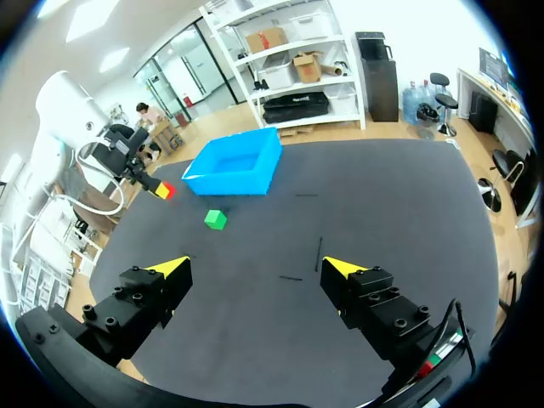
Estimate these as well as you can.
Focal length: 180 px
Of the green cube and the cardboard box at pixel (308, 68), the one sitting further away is the cardboard box.
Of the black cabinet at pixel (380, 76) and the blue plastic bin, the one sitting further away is the black cabinet.
